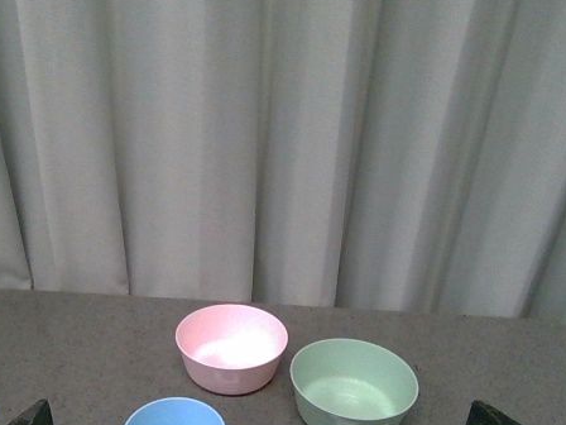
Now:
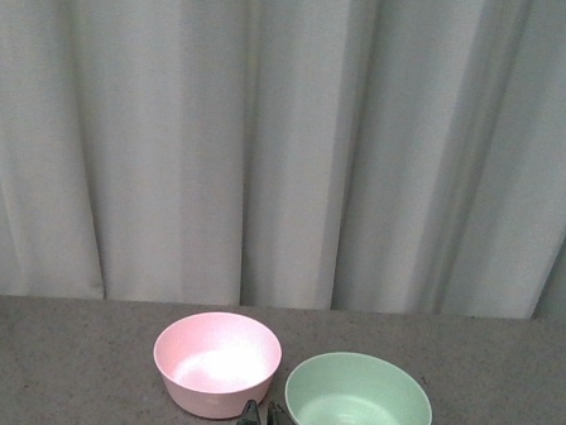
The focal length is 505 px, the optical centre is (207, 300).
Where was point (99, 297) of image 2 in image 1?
[124, 293]
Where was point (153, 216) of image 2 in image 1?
[175, 220]
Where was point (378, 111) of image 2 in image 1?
[376, 128]
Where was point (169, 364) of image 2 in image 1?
[189, 347]
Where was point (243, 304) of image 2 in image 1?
[254, 301]
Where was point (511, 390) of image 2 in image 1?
[494, 376]
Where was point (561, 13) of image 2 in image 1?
[535, 44]
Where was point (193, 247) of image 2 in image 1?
[211, 247]
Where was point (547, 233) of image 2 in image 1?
[531, 238]
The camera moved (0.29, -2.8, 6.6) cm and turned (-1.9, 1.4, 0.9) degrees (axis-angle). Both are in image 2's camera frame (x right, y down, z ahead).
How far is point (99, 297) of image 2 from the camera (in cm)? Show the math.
Match in image 1: (124, 293)
Lens distortion: small
With the camera's turn undone = (124, 293) rotated by (1.9, -1.4, -0.9) degrees = (111, 278)
Parallax in y = 278 - 297 = -19 px
Pixels from centre = 278 - 300 = -22 px
Depth = (focal length * move down - pixels from centre * move ahead) / parallax = (505 * (-2.8) - (-22) * 6.6) / (-19) = (-1414 - (-145.2)) / (-19) = -1268.8 / (-19) = 66.8 cm
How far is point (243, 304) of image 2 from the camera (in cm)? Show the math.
Match in image 1: (254, 301)
Lens distortion: small
With the camera's turn undone = (254, 301) rotated by (1.9, -1.4, -0.9) degrees = (241, 284)
Parallax in y = 284 - 304 = -20 px
Pixels from centre = 284 - 300 = -16 px
Depth = (focal length * move down - pixels from centre * move ahead) / parallax = (505 * (-2.8) - (-16) * 6.6) / (-20) = (-1414 - (-105.6)) / (-20) = -1308.4 / (-20) = 65.4 cm
